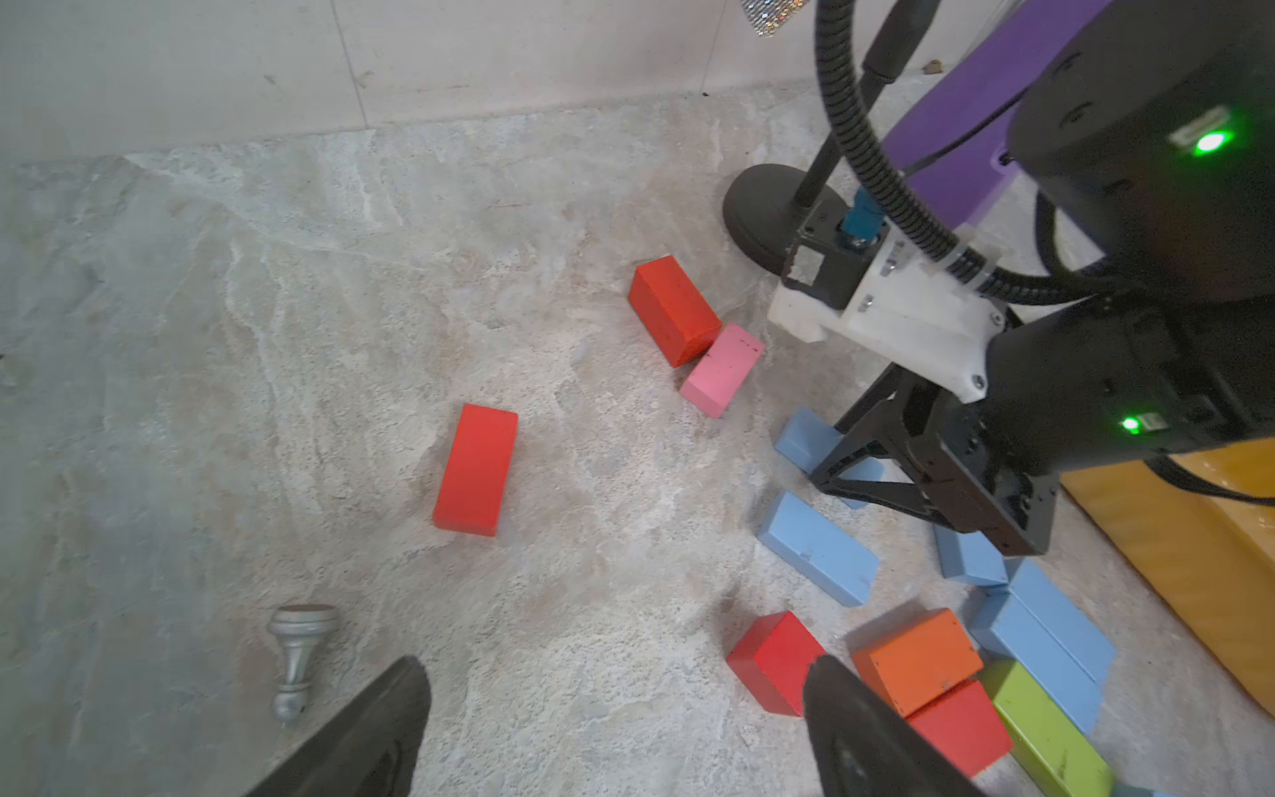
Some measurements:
Operator: Suppose the fingers open to 0.7in. Is the blue block at pixel 807,540 too wide to slip between them?
Robot: yes
Operator: Locate the green brick at pixel 1056,754 first; is the blue block at pixel 807,540 on its left or right side in the image?
Robot: left
Operator: Express, in the camera's frame, the shift needed to bring the blue block at pixel 807,540 to the location of the blue brick at pixel 971,562: left/right, up/down, forward/back. [inches]
Robot: 3.7 right / 0.6 down / 0.5 forward
